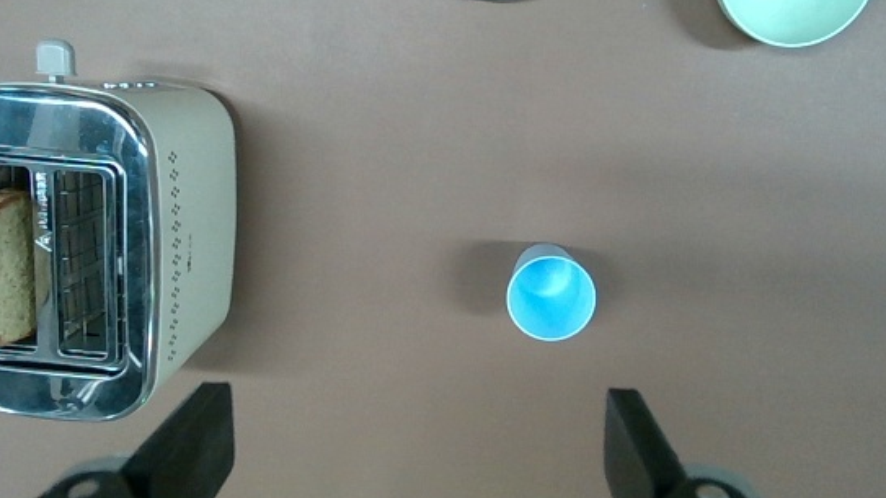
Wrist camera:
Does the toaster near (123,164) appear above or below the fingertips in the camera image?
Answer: above
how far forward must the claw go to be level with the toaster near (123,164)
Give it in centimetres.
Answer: 27.9 cm
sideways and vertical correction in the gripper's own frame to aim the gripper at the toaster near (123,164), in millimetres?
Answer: left by 225 mm, up by 51 mm
